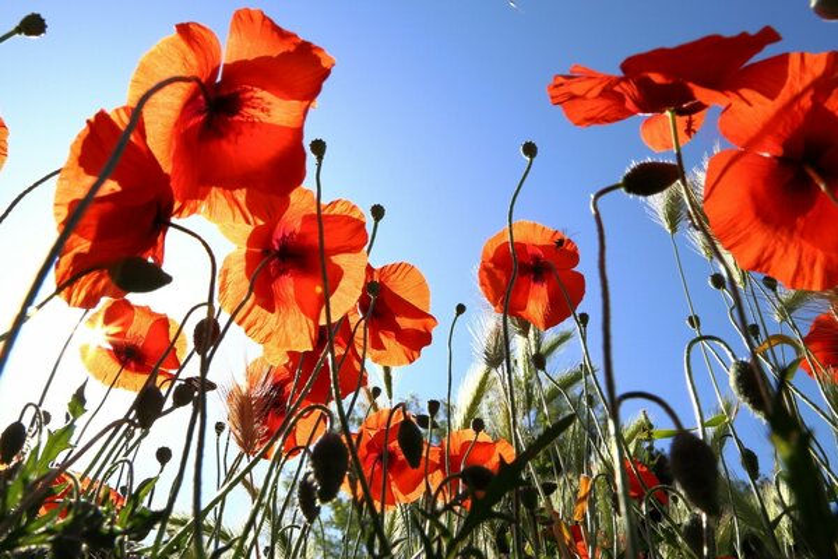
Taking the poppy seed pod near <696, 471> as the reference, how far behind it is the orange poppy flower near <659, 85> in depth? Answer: by 6.1 centimetres
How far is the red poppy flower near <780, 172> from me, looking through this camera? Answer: It's about 35.0 centimetres away.
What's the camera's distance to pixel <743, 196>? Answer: Roughly 34.8 centimetres.
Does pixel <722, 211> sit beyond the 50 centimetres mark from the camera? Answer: no
